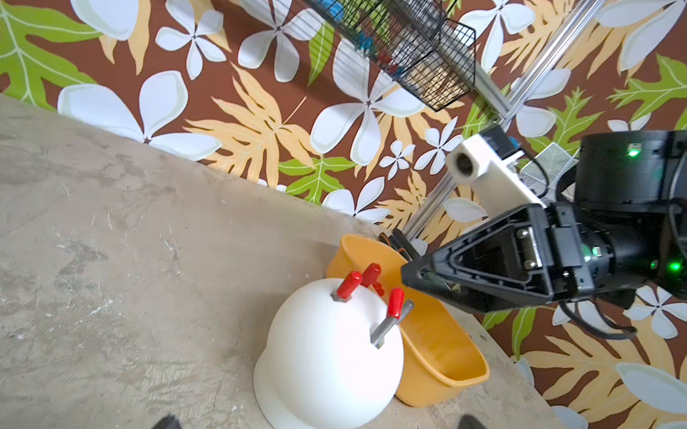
In the comparison between the spot at (553, 51) and the spot at (670, 87), the closer to the camera is the spot at (670, 87).
The 3D distance between the spot at (553, 51) and the spot at (330, 193) comes to sixty-two centimetres.
Between the spot at (427, 322) and the spot at (133, 378), the distance is forty-one centimetres.
